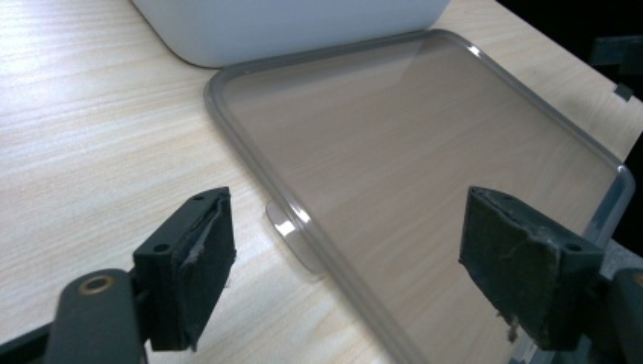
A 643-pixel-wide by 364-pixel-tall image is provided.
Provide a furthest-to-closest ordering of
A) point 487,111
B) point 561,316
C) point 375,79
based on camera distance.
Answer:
point 487,111 → point 375,79 → point 561,316

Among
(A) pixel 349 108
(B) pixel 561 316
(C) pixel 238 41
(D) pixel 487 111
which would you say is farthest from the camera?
(D) pixel 487 111

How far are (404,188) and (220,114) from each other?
120mm

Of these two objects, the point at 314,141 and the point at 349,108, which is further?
the point at 349,108

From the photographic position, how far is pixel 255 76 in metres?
0.224

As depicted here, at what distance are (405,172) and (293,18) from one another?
0.412 ft

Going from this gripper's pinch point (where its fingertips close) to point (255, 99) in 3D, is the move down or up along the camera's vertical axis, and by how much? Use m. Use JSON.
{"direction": "up", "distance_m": 0.061}

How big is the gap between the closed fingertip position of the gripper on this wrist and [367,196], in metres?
0.081

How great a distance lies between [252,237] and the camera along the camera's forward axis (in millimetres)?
156

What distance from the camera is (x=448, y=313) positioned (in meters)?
0.163

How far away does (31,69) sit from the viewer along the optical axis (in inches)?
6.79

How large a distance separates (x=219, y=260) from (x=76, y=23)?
0.682ft

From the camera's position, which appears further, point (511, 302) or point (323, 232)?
point (323, 232)

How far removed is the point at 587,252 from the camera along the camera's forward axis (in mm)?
63

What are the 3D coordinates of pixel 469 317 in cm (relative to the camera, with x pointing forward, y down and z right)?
(16.5, 6.8, 7.5)

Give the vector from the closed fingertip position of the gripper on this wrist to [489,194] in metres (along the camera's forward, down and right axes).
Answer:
(-0.024, -0.004, 0.036)

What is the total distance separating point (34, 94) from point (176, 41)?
7.9 cm

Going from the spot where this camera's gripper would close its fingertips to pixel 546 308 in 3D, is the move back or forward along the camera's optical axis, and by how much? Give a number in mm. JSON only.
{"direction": "back", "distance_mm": 47}

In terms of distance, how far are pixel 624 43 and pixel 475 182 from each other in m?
0.199

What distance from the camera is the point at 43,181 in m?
0.140

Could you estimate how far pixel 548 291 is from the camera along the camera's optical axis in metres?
0.067

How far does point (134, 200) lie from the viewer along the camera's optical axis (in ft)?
0.484

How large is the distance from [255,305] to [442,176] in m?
0.150

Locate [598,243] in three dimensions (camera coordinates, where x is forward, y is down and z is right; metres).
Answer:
(0.232, 0.043, 0.196)

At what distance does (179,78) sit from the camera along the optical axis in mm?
202

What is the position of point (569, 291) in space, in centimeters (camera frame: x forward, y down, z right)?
(6.5, 2.2, 4.9)

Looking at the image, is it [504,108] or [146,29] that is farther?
[504,108]
